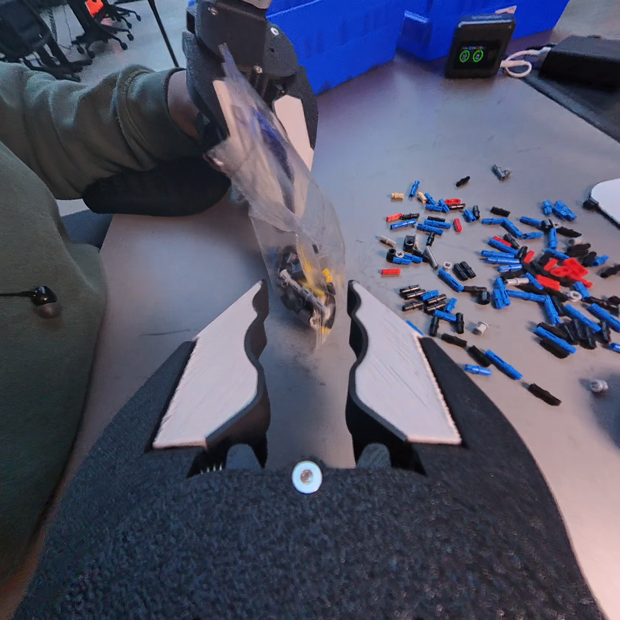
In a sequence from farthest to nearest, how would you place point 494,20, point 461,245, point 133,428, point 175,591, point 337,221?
point 494,20, point 461,245, point 337,221, point 133,428, point 175,591

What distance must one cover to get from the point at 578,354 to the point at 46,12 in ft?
20.851

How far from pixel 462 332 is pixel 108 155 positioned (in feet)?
1.273

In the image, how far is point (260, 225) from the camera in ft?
0.454

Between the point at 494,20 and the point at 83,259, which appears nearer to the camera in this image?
the point at 83,259

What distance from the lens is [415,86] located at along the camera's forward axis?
1.339ft

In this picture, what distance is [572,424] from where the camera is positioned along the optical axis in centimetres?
15.5

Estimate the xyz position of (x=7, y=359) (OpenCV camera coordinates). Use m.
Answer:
(-0.180, 0.030, 0.154)

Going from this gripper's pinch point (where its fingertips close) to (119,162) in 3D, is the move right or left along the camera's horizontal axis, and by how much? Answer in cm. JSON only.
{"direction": "left", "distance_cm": 21.3}

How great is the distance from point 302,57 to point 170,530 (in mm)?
506

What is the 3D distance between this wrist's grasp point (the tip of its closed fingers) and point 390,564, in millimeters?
125

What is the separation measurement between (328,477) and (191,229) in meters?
0.288

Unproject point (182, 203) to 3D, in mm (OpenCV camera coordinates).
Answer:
(-139, -116, 285)

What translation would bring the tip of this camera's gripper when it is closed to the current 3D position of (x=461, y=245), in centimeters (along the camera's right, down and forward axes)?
(13.6, -4.4, 8.1)

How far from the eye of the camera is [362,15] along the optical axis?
37.9 cm

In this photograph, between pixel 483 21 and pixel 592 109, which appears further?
pixel 483 21

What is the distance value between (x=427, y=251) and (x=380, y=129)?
0.755 feet

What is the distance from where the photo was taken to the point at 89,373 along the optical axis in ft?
0.660

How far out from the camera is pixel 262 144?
10.8 centimetres

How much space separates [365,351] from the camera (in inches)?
3.52

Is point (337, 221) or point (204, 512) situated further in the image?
point (337, 221)

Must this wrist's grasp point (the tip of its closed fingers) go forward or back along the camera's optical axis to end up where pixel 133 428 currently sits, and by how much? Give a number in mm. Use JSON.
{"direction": "back", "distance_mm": 89}

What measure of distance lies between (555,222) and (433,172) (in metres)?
0.126

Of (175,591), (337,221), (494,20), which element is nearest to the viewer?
(175,591)

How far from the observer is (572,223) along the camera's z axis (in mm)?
235

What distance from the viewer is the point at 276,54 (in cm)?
19.0

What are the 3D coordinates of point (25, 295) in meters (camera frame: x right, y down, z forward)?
(-0.192, -0.010, 0.176)
